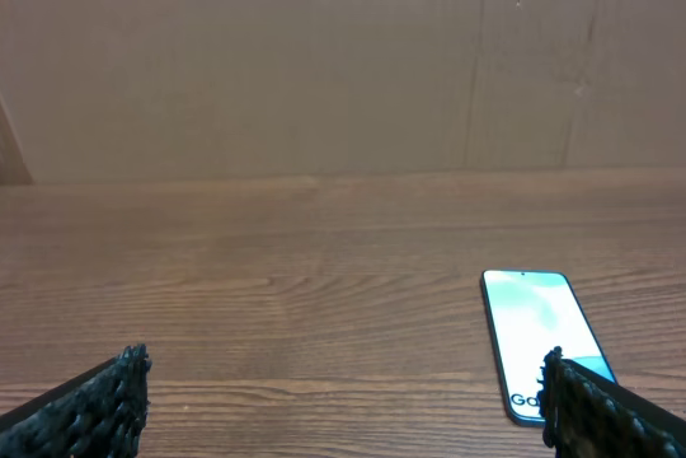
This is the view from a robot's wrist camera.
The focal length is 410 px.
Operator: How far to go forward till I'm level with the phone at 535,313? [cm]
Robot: About 20.4 centimeters.
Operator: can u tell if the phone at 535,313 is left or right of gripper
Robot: I'm going with right.
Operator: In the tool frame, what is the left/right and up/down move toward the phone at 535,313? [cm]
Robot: Move the gripper 15.4 centimeters to the right and 13.9 centimeters down.
